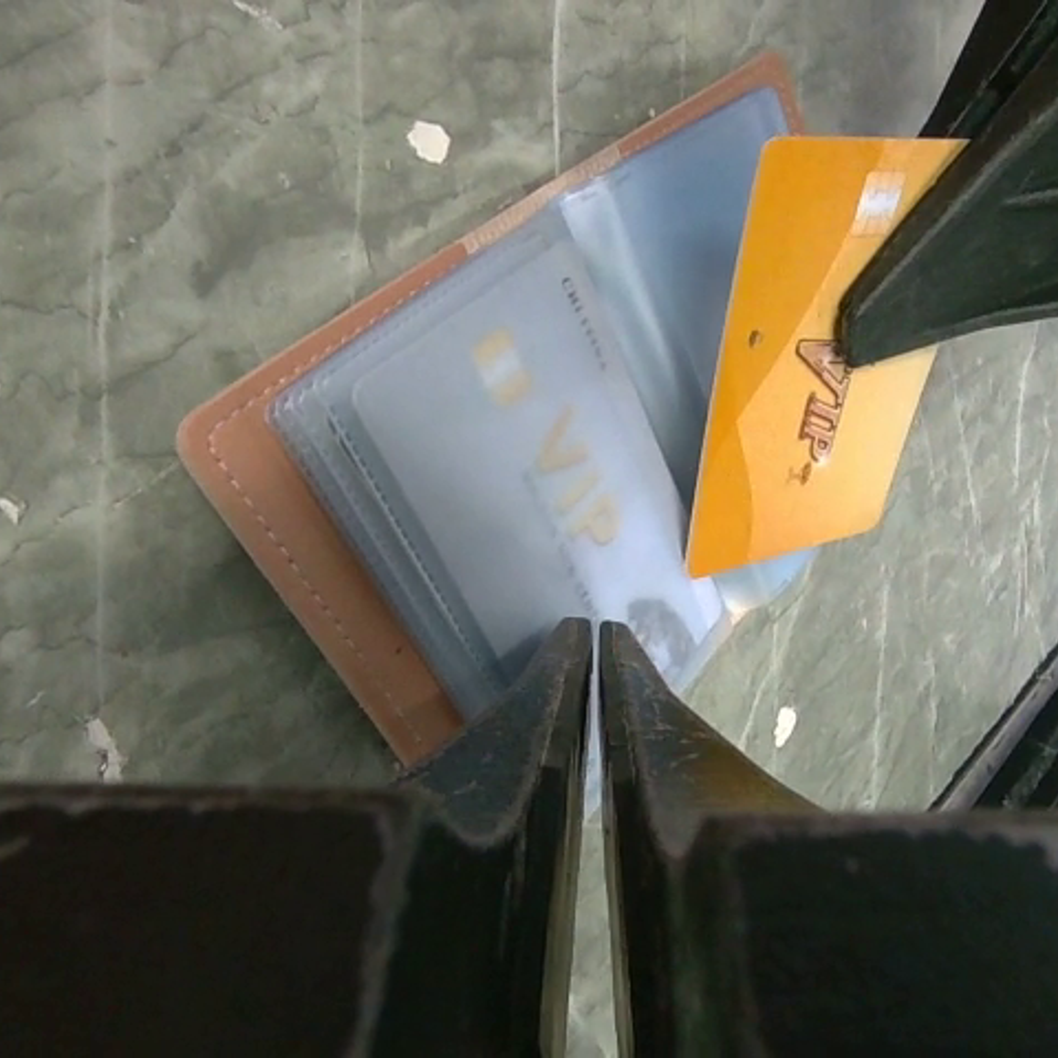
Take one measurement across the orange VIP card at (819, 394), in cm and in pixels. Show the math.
Real size ~ 8.0 cm
Endpoints: (791, 551), (865, 139)
Size in the image = sqrt((865 - 791)**2 + (551 - 139)**2) = 419 px
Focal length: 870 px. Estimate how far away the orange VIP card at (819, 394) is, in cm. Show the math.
Depth = focal length * real size / size in the image = 870 * 8.0 / 419 = 16.6 cm
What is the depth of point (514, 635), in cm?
14.4
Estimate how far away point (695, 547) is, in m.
0.172
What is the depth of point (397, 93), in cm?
13.7
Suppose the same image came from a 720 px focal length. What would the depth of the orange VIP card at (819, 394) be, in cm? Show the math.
Depth = focal length * real size / size in the image = 720 * 8.0 / 419 = 13.7 cm
